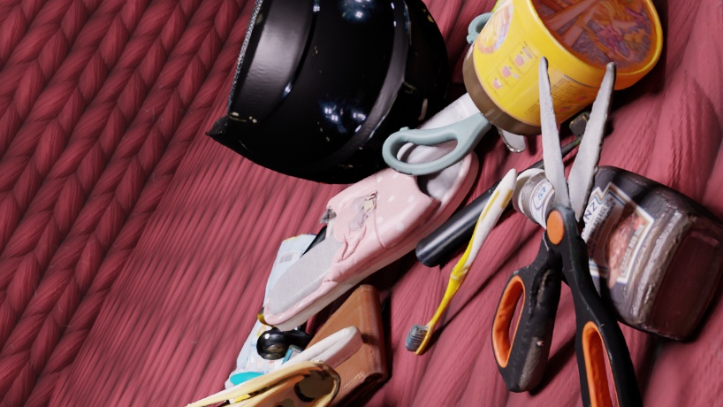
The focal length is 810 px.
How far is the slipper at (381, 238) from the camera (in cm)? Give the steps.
Edges: (263, 303), (477, 160)
Real span across the view ~ 24.6 cm
Apparent span = sqrt((477 - 263)**2 + (303 - 160)**2) = 257 px
Depth = focal length * real span / apparent span = 810 * 24.6 / 257 = 77.5 cm
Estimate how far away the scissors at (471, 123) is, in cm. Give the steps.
Edges: (484, 13), (521, 151)
Real span across the view ~ 12.7 cm
Apparent span = sqrt((521 - 484)**2 + (151 - 13)**2) = 143 px
Depth = focal length * real span / apparent span = 810 * 12.7 / 143 = 71.9 cm
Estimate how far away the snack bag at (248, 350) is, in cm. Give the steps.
Edges: (311, 233), (252, 378)
Real span across the view ~ 17.9 cm
Apparent span = sqrt((311 - 252)**2 + (378 - 233)**2) = 157 px
Depth = focal length * real span / apparent span = 810 * 17.9 / 157 = 92.4 cm
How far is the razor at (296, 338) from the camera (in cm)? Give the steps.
Edges: (297, 235), (279, 360)
Real span across the view ~ 13.7 cm
Apparent span = sqrt((297 - 279)**2 + (360 - 235)**2) = 126 px
Depth = focal length * real span / apparent span = 810 * 13.7 / 126 = 88.1 cm
